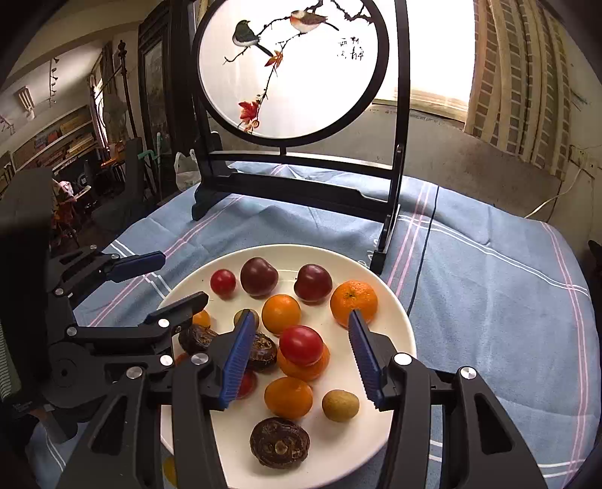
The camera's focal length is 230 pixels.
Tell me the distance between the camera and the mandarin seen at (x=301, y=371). 16.6 cm
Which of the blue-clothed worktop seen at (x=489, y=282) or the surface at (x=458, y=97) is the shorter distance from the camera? the blue-clothed worktop seen at (x=489, y=282)
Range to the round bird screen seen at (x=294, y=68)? 23.0 cm
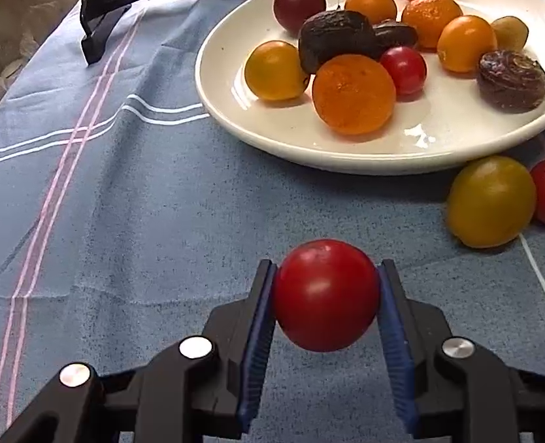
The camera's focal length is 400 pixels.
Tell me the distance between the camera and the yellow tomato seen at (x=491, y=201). 14.0 cm
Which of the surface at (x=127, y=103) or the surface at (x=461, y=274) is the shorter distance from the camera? the surface at (x=461, y=274)
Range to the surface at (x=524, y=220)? 14.0 cm
